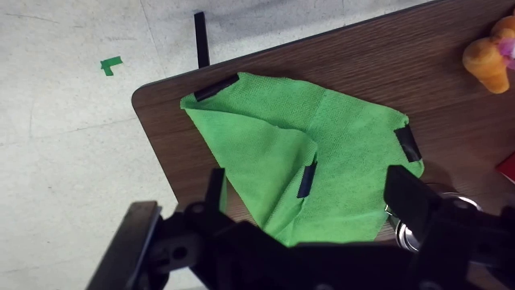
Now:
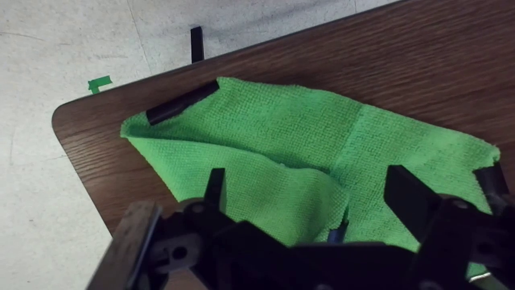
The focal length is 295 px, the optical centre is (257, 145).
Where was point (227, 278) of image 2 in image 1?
on the gripper
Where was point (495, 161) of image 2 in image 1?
[405, 124]
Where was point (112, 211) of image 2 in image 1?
[167, 158]
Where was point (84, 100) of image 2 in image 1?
[153, 86]
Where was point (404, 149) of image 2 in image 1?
[352, 117]
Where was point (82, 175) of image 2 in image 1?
[148, 134]
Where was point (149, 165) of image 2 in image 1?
[194, 126]
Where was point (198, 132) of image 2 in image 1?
[225, 106]
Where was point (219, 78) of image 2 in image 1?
[238, 73]
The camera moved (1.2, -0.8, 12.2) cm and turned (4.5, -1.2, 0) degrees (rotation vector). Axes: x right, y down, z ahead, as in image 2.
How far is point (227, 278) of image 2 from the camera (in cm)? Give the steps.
In image 1: it moves with the camera, so can't triangulate
Depth by eye ~ 9.8 cm
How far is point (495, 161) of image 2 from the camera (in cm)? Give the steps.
In image 1: (405, 124)
Lens distortion: small
Without the rotation = (405, 124) rotated by (-4.5, 1.2, 0) degrees = (412, 147)
Disparity in x = 412 - 495 = -83 px
Pixels from centre = 412 - 257 = 155 px
Depth = (focal length * move right - pixels from centre * move ahead) / disparity = (295 * 1.2 - 155 * 12.2) / (-83) = (354 - 1891) / (-83) = -1537 / (-83) = 18.5 cm
